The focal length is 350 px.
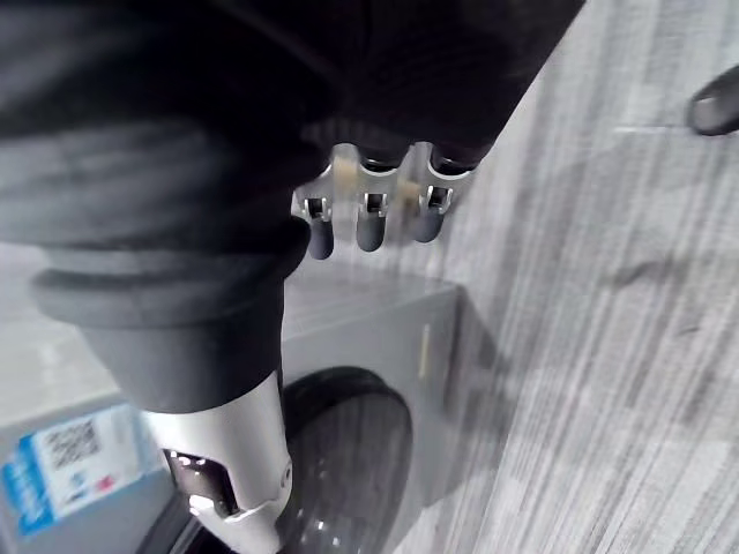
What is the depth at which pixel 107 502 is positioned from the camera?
0.694 feet

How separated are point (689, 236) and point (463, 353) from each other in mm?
396

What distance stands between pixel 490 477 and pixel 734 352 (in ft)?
1.542

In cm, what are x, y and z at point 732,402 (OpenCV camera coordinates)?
(52.4, 15.7, 47.5)

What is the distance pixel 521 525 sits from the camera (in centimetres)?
70.7

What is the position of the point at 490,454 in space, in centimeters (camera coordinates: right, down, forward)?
(27.4, 33.8, 72.1)

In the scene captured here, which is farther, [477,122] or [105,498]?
[105,498]

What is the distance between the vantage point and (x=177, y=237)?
45 millimetres

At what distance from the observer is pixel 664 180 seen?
1.579 feet

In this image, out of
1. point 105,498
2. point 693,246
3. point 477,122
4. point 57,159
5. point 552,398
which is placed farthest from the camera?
point 552,398

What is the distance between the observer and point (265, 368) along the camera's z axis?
0.065 meters

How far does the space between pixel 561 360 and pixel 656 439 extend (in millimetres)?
171

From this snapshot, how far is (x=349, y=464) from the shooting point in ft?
1.374

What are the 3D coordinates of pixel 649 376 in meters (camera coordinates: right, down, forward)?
(0.447, 0.133, 0.531)

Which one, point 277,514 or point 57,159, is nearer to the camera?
point 57,159

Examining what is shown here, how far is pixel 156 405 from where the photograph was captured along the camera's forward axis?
6.2cm

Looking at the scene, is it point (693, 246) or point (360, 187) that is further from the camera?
point (693, 246)

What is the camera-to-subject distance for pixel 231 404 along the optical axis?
6.4 cm

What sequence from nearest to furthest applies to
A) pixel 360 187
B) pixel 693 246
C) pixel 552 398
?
pixel 360 187 < pixel 693 246 < pixel 552 398

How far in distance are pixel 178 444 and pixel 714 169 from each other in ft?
2.147

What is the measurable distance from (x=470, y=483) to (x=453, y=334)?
339 millimetres

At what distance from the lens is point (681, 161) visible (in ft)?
1.527

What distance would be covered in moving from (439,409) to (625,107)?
54.8cm
